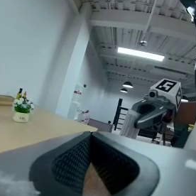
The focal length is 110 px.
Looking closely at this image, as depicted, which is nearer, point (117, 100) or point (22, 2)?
point (22, 2)

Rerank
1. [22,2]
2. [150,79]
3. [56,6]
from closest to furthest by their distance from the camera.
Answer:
[22,2], [56,6], [150,79]

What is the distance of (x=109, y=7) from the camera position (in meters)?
1.734

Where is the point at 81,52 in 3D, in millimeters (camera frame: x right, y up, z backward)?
(-325, 891, -1977)

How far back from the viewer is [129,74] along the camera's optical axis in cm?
465.5

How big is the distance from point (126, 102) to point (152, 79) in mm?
1603

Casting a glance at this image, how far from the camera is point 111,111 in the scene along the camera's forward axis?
5131 millimetres

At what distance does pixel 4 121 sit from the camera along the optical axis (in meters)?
0.608

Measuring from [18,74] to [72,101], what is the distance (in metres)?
1.520

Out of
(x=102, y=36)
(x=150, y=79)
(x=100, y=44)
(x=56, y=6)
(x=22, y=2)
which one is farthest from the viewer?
(x=150, y=79)

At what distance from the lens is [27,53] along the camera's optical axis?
1.070m

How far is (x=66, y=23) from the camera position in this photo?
5.067 ft

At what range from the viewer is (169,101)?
0.300m

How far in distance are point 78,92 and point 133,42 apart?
7.151 feet

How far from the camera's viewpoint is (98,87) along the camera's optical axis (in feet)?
15.700

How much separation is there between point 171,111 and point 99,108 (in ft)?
16.054

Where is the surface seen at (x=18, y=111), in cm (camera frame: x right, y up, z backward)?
(-59.3, -12.8, -69.4)

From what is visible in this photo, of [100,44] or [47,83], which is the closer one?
[47,83]

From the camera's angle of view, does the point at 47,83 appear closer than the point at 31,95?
No

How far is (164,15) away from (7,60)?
2.730 meters

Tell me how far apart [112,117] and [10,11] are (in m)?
5.059

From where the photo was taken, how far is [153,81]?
4782mm

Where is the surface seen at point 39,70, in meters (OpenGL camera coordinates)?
(-0.848, 0.374, -1.376)
